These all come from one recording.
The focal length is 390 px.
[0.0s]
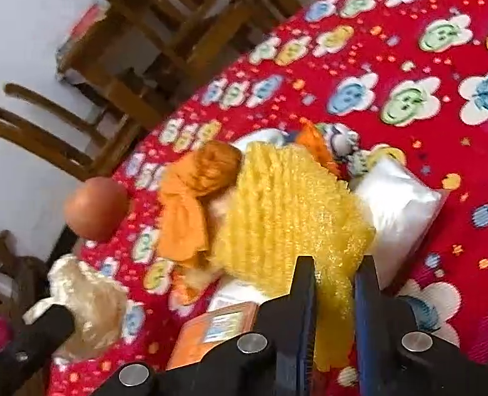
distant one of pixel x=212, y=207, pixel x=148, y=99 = pixel x=148, y=99
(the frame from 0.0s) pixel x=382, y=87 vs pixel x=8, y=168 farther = pixel x=8, y=168
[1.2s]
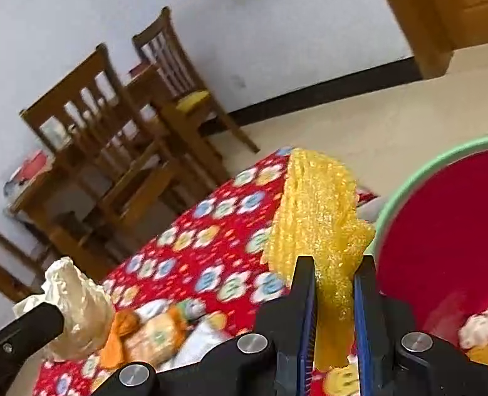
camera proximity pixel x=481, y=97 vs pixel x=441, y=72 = pixel x=481, y=97
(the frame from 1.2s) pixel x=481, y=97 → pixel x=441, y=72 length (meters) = 0.337
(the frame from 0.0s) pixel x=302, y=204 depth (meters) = 0.141
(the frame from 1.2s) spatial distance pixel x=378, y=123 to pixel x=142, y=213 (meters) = 1.035
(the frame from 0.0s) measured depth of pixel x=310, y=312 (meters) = 0.093
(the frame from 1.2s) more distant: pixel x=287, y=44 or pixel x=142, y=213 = pixel x=287, y=44
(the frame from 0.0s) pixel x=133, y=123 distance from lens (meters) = 1.334
